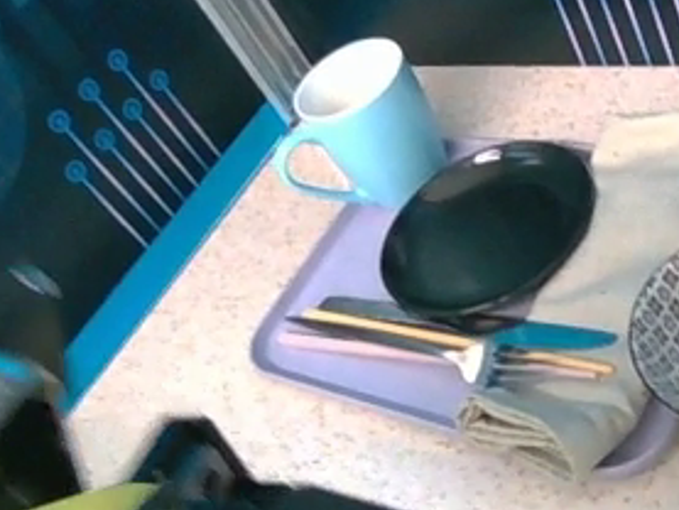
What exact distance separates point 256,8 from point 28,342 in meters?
0.780

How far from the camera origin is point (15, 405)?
0.125m

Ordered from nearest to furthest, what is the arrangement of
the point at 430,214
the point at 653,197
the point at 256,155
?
the point at 653,197
the point at 430,214
the point at 256,155

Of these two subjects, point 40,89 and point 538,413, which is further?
point 40,89

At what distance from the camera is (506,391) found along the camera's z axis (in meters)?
0.515

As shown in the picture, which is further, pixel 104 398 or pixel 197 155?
pixel 197 155

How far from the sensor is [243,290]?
2.415 ft

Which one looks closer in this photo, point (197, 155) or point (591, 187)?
point (591, 187)

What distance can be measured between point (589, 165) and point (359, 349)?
189 mm

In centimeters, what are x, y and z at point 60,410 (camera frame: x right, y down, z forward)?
(-3.7, 2.1, 13.6)

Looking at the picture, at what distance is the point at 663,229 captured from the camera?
533mm

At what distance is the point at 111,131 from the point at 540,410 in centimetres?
48.9

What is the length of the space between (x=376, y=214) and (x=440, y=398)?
0.600 feet

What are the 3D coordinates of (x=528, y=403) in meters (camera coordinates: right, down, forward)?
(0.097, 0.076, 0.492)

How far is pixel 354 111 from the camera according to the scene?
626mm

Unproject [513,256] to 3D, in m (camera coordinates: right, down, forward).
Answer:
(0.108, 0.001, 0.590)

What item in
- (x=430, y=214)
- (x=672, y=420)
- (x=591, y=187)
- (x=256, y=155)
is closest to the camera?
(x=672, y=420)

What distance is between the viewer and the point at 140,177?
0.852 meters

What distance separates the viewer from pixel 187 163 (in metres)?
0.887

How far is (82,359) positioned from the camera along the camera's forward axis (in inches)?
31.39

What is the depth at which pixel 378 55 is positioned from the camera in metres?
0.664

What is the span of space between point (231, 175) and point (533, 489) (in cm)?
47.1

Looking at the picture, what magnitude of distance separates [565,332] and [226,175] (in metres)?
0.432
